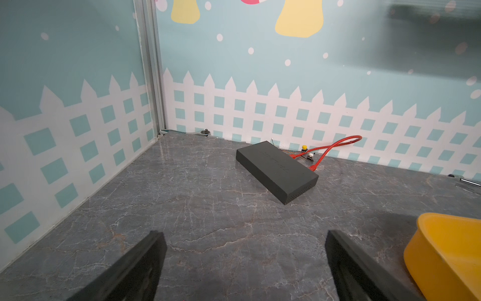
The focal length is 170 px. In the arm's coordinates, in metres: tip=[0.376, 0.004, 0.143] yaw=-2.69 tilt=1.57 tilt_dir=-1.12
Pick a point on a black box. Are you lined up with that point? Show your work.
Black box: at (288, 179)
Where the gripper would land, going straight down: below the image
Offset right in the image ≈ 0.099 m
Offset up in the image ≈ 0.199 m
Image right, in the arm's axes = (cos(yaw), sin(yaw)) = (cos(-2.69), sin(-2.69)) = (-0.900, -0.436)
Image up, in the arm's axes = (-sin(yaw), cos(yaw)) = (0.436, -0.900)
Move = offset right × image right + offset up × image up = 0.099 × (-0.900, -0.436) + 0.199 × (0.436, -0.900) = (-0.002, -0.222) m
New position = tip + move = (0.376, 0.004) + (-0.002, -0.222) = (0.374, -0.218) m
Distance to move = √((-0.002)² + (-0.222)²) = 0.222 m
Lined up (within 0.02 m)? 0.222 ≥ 0.02, so no
